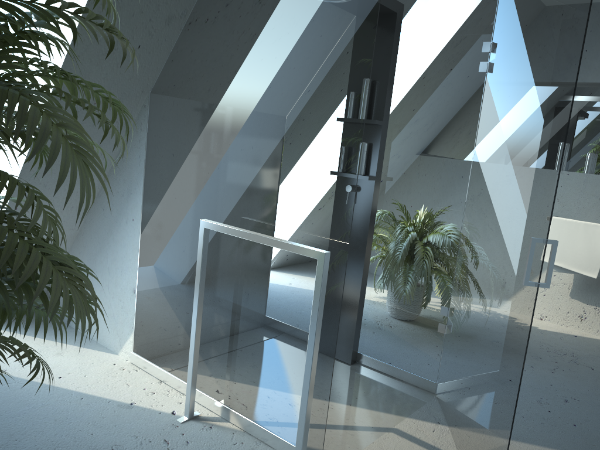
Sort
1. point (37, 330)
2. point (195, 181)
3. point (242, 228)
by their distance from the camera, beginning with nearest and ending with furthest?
point (37, 330), point (242, 228), point (195, 181)

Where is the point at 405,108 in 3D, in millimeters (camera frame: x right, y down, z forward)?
(557, -613, 2737)

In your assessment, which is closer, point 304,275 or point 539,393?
point 304,275

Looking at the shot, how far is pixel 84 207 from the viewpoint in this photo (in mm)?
2823

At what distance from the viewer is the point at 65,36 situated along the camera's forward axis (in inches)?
81.6

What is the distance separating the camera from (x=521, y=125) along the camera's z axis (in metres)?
1.90

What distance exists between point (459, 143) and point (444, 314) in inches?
34.1

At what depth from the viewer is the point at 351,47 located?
175cm

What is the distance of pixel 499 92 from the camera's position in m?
2.22

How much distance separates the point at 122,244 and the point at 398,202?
1.47 metres

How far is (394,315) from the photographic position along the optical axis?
2839 millimetres

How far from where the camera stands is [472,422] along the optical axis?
205 cm

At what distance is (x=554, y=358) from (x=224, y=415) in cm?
232

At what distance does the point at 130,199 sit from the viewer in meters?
2.61

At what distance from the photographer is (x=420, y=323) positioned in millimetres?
2744

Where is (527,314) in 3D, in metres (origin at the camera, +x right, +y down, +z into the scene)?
(0.72, 0.28, 1.64)

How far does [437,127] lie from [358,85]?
3.35ft

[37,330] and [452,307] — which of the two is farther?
[452,307]

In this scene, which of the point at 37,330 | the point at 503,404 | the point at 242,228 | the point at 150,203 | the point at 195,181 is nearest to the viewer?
the point at 37,330

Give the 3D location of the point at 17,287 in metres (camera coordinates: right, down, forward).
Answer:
(-0.54, 0.12, 1.00)

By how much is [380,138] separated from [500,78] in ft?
2.31

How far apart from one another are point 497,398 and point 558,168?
83cm
